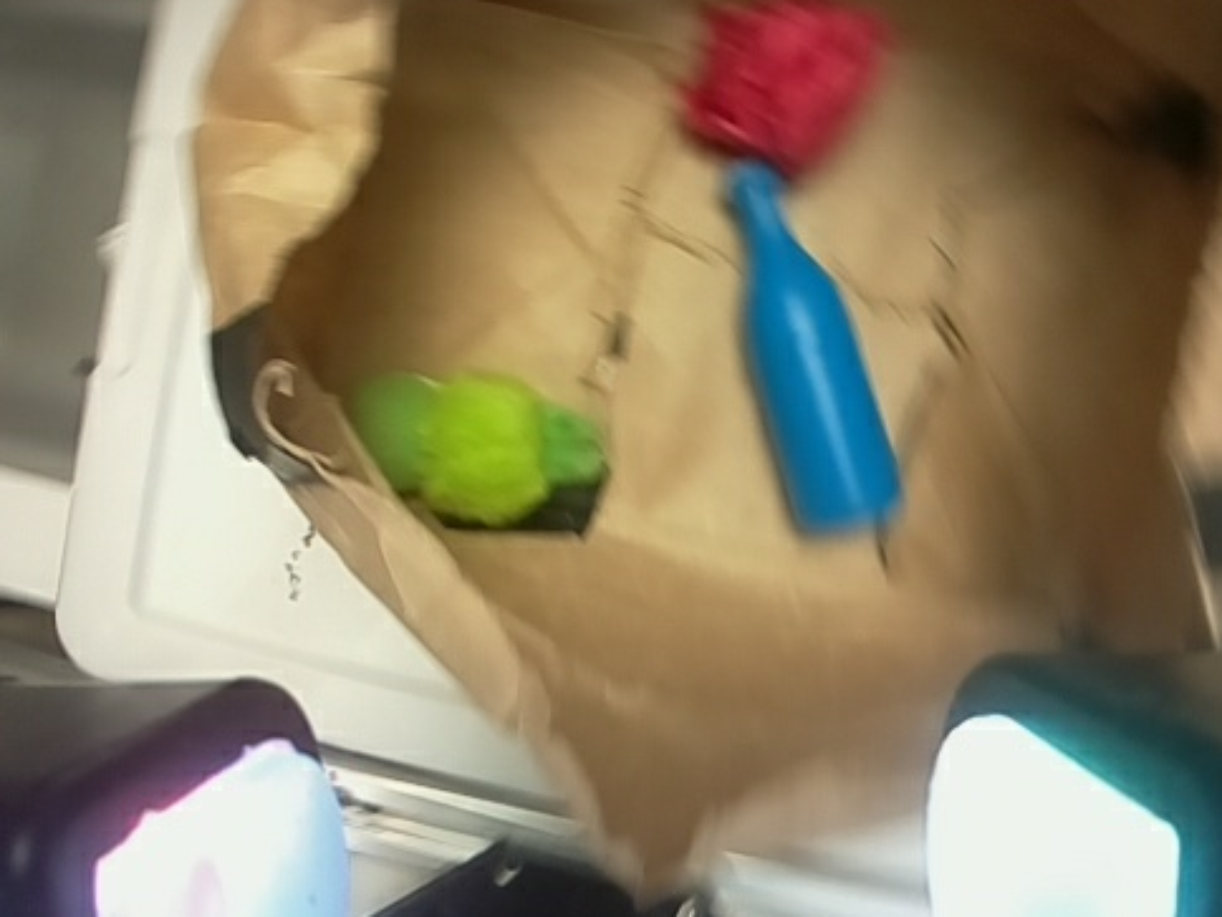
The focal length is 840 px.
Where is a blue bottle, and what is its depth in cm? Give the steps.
Location: (834, 450)
Endpoints: (743, 164), (858, 527)
Apparent size = sqrt((858 - 743)^2 + (527 - 164)^2) = 381 px
True size ≈ 11.4 cm
Distance = focal length * true size / apparent size = 840 * 11.4 / 381 = 25.1 cm
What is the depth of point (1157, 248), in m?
0.251
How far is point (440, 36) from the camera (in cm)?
27.0
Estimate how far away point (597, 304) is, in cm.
26.9
